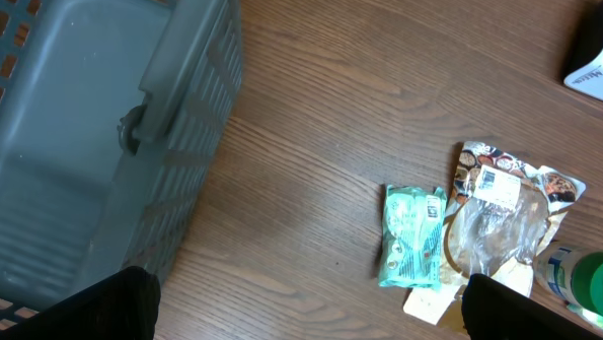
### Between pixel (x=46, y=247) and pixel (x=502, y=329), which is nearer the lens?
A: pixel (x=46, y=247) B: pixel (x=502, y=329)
B: pixel (x=502, y=329)

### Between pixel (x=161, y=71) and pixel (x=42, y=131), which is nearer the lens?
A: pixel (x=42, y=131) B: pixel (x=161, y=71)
B: pixel (x=161, y=71)

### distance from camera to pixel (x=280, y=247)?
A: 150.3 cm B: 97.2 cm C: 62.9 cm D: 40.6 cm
D: 40.6 cm

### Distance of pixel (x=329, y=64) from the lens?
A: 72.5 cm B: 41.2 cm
B: 41.2 cm

